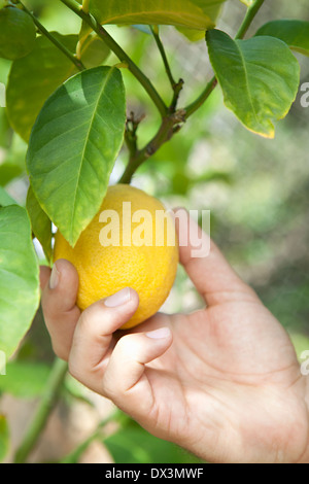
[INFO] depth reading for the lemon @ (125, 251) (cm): 45.3
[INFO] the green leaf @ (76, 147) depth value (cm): 39.7
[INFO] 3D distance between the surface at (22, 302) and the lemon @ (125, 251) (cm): 10.9
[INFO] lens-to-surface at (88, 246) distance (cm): 45.6
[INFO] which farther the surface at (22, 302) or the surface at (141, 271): surface at (141, 271)
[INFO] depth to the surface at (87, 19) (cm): 41.4
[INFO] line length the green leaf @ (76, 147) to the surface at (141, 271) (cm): 9.4
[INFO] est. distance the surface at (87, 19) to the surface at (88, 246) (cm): 12.8
